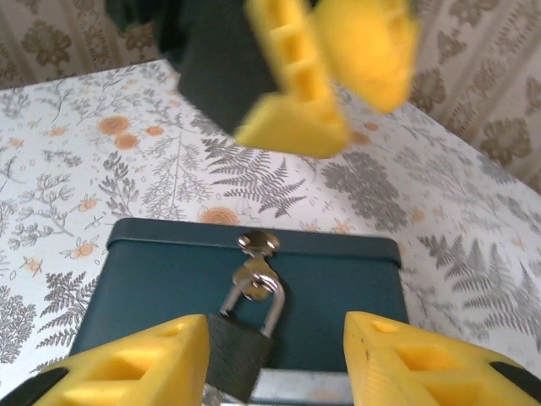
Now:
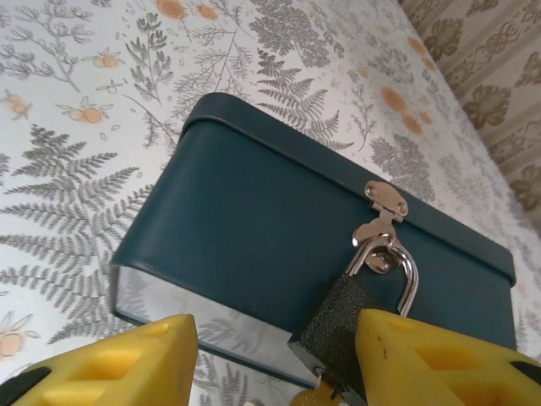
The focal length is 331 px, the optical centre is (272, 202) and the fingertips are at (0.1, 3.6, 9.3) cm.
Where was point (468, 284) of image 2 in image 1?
[349, 278]
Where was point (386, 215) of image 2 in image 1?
[257, 254]
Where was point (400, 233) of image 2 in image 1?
[276, 263]
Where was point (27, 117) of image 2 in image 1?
[42, 271]
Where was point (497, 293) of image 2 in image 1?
[380, 275]
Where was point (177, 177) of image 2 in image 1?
[105, 282]
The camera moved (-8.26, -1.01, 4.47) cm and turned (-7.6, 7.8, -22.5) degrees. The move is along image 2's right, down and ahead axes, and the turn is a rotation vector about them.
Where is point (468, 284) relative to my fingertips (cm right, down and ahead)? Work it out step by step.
In image 1: (349, 278)
Lens distortion: small
Corrected for the turn = (349, 278) rotated by (7.6, -7.8, 22.5) degrees = (277, 247)
Disparity in x = 277 - 468 = -191 px
Pixels from centre = 277 - 272 = 5 px
Depth = (focal length * move right - pixels from centre * move ahead) / disparity = (331 * (-8.26) - 5 * 4.47) / (-191) = (-2734.06 - 22.35) / (-191) = -2756.41 / (-191) = 14.4 cm
Right of the camera = (x - centre x) * depth / focal length = (468 - 272) * 14.4 / 331 = 8.5 cm
Down from the camera = (y - centre y) * depth / focal length = (284 - 202) * 14.4 / 331 = 3.6 cm
Offset = (right, down, depth) - fingertips = (8.5, 3.6, 14.4) - (0.1, 3.6, 9.3) = (8.4, 0.0, 5.1) cm
Between the fingers? no
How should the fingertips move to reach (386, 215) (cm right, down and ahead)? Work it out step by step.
In image 1: (257, 254)
Lens distortion: small
Corrected for the turn = (257, 254) rotated by (7.6, -7.8, 22.5) degrees = (202, 193)
Disparity in x = 202 - 386 = -184 px
Pixels from centre = 202 - 272 = -70 px
Depth = (focal length * move right - pixels from centre * move ahead) / disparity = (331 * (-8.26) - (-70) * 4.47) / (-184) = (-2734.06 - (-312.9)) / (-184) = -2421.16 / (-184) = 13.2 cm
Right of the camera = (x - centre x) * depth / focal length = (386 - 272) * 13.2 / 331 = 4.5 cm
Down from the camera = (y - centre y) * depth / focal length = (215 - 202) * 13.2 / 331 = 0.5 cm
Offset = (right, down, depth) - fingertips = (4.5, 0.5, 13.2) - (0.1, 3.6, 9.3) = (4.4, -3.1, 3.9) cm
Between the fingers? no
